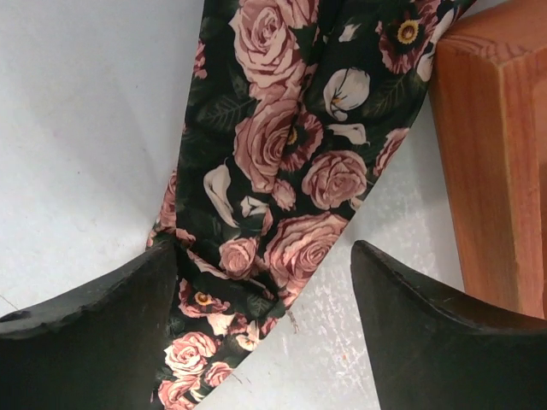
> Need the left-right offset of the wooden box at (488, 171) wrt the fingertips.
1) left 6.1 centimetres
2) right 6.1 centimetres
2
